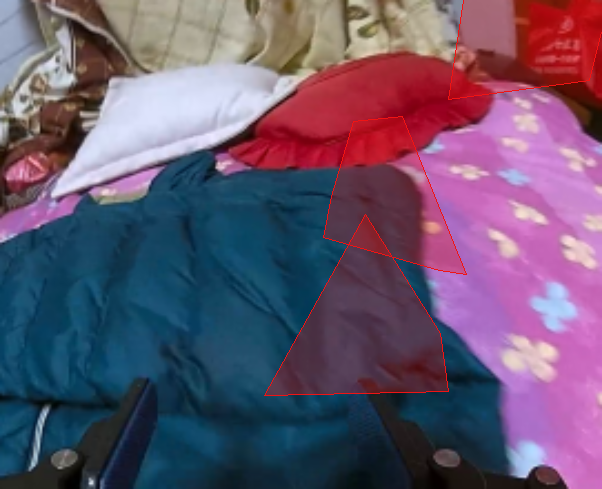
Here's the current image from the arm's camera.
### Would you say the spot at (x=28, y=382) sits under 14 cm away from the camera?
no

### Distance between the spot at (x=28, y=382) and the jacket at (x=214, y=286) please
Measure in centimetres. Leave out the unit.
14.7

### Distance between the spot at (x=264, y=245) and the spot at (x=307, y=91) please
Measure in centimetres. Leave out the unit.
32.8

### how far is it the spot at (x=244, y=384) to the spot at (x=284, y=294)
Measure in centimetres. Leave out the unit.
5.6

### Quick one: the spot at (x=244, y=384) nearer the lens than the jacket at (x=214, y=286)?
yes

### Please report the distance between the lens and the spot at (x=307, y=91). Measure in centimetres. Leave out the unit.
47.8

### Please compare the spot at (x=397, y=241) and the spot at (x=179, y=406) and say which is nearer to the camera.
spot at (x=179, y=406)

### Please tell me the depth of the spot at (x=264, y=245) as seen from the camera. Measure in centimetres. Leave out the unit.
23.0

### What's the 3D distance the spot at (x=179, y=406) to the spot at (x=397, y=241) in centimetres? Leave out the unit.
16.3

